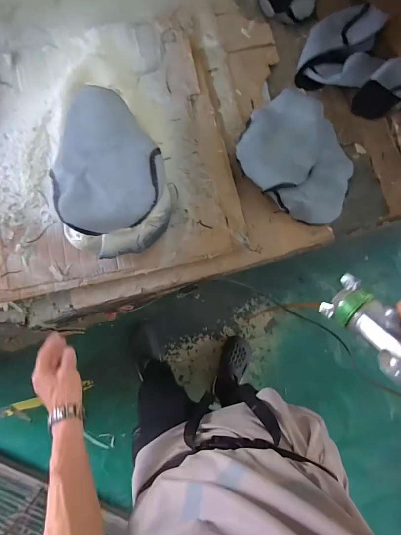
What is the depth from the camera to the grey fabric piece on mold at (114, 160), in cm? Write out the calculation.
Edge pixels: (98, 86), (98, 236)
Actual size parallel to the image plane ≈ 26.7 cm
Size in pixels = 236 - 86 = 150 px
Focal length ≈ 320 px
Depth = focal length · actual size / size in pixels = 320 · 26.7 / 150 = 57.0 cm
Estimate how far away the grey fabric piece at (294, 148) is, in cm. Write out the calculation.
Edge pixels: (249, 118), (341, 211)
Actual size parallel to the image plane ≈ 29.2 cm
Size in pixels = √((341 - 249)² + (211 - 118)²) = 131 px
Depth = focal length · actual size / size in pixels = 320 · 29.2 / 131 = 71.3 cm
